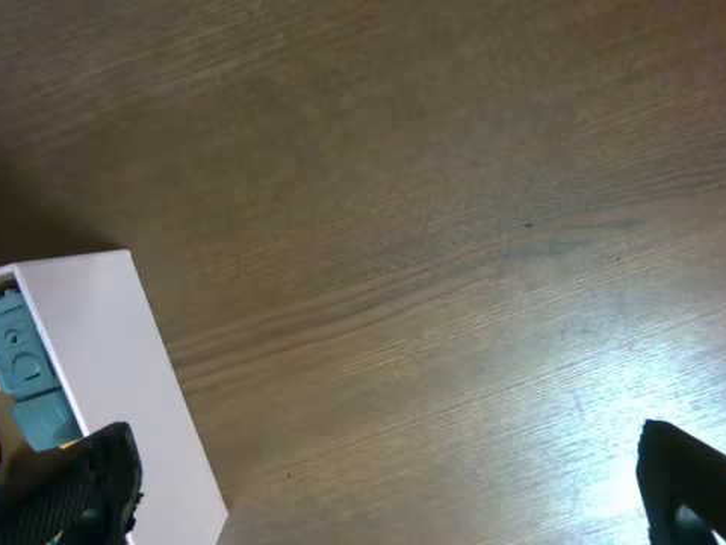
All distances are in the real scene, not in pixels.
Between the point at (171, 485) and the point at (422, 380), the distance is 6.2 inches.
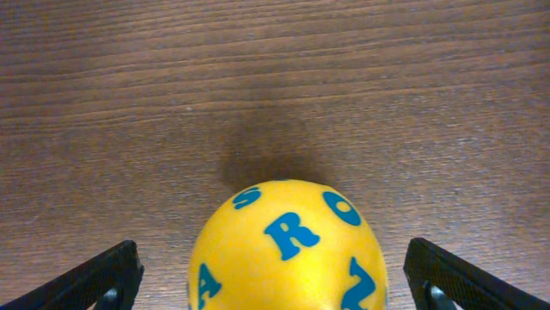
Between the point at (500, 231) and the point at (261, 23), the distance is 6.0 inches.
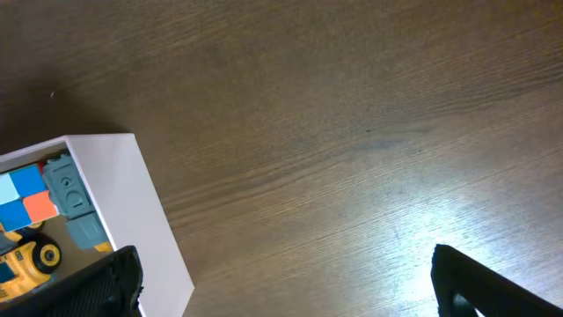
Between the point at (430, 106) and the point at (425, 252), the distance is 6.7 inches.
